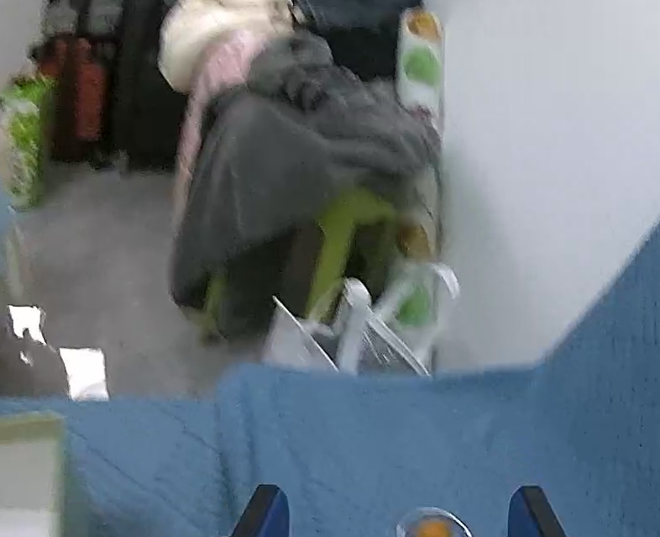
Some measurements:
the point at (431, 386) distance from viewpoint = 499 millimetres
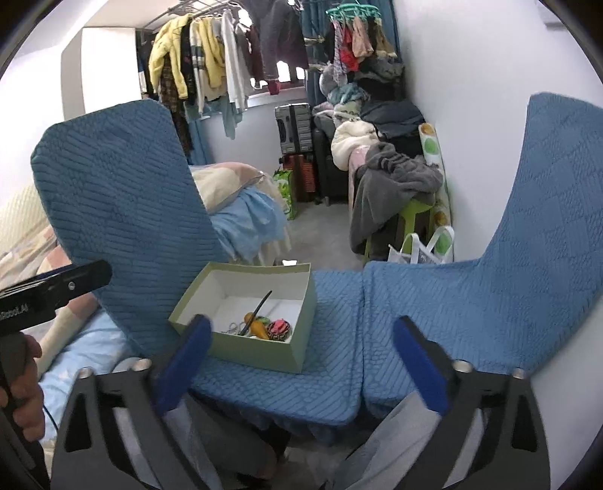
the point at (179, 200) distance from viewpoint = 448 millimetres
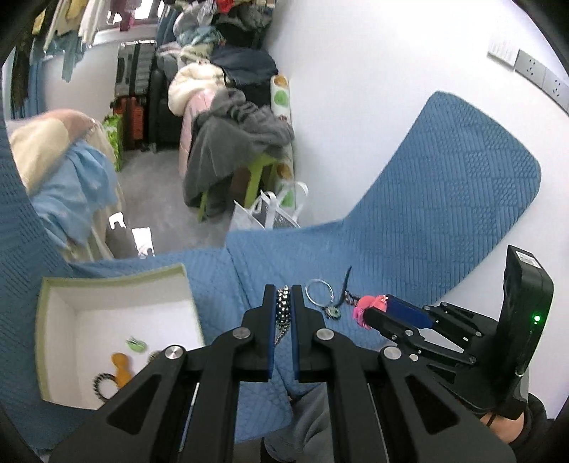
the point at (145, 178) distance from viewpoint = 1126 millimetres
